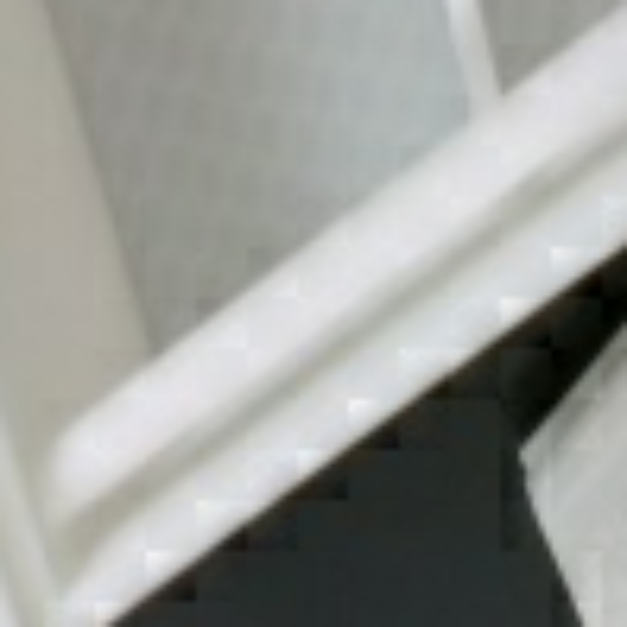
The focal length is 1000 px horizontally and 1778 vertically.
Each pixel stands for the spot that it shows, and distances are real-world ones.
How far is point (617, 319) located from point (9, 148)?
0.335 ft

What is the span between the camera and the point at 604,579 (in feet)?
0.56

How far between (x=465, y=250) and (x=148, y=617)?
9.1 cm

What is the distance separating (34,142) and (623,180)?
87mm

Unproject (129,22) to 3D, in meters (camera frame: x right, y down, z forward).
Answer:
(-0.031, -0.028, 0.172)

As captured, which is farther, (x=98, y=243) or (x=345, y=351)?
(x=98, y=243)

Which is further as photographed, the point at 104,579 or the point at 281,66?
the point at 281,66

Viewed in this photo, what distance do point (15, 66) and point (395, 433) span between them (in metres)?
0.07

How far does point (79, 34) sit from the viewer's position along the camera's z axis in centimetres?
17.3

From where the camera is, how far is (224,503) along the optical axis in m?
0.12

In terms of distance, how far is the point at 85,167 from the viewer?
0.17 m

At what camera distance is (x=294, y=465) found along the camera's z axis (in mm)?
123

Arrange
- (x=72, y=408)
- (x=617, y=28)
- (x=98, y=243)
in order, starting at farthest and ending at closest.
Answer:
(x=98, y=243) > (x=72, y=408) > (x=617, y=28)

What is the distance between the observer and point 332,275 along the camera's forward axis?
0.409 ft

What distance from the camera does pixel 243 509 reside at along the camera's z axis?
0.410ft

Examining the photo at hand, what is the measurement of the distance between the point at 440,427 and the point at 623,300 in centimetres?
3.5

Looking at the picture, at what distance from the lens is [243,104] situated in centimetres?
17.3

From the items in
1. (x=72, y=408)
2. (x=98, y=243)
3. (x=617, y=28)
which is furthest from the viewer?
(x=98, y=243)

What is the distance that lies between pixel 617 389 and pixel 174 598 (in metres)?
0.08

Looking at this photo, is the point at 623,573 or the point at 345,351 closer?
the point at 345,351

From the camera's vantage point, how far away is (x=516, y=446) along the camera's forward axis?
0.18 m

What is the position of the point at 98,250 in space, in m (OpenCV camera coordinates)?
(-0.035, -0.006, 0.169)

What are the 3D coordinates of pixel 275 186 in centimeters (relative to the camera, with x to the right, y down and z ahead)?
(-0.7, -1.2, 17.5)
